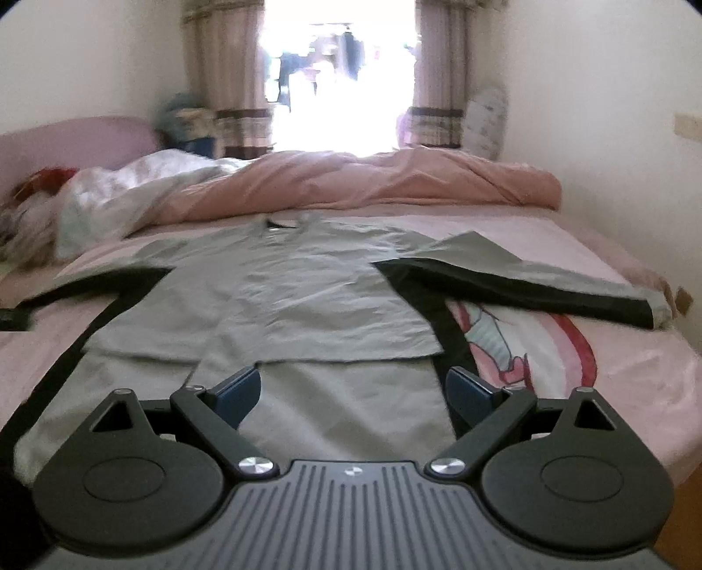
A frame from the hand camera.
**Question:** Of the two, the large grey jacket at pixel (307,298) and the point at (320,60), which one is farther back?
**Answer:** The point at (320,60)

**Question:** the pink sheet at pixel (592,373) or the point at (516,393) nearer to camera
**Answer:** The point at (516,393)

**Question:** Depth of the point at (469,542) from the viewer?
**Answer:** 3.7 centimetres

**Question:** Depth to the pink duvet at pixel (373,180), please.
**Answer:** 94.0 centimetres

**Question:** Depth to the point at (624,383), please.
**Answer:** 27.8 centimetres

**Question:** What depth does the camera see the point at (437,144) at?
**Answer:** 249.1 centimetres

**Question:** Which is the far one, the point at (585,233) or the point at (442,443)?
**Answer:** The point at (585,233)

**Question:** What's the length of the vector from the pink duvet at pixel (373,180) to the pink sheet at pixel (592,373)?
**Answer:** 80.5 centimetres

